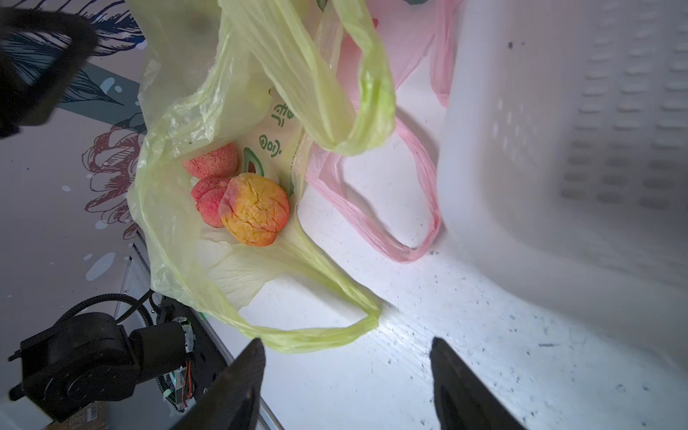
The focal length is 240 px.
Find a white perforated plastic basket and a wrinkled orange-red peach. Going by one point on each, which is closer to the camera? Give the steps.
White perforated plastic basket: at (564, 154), depth: about 14.9 cm
Wrinkled orange-red peach: at (254, 205), depth: about 23.5 cm
Compare the depths: 14.9 < 23.5
Closer to the camera: white perforated plastic basket
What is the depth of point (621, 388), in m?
0.130
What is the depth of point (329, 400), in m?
0.226
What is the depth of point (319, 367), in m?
0.236
